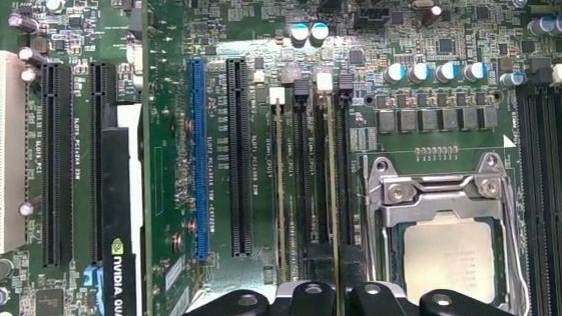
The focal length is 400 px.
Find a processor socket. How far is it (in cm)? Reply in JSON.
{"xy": [450, 258], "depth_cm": 18.5}
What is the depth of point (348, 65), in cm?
19.5
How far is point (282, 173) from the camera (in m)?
0.18
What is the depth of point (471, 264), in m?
0.19
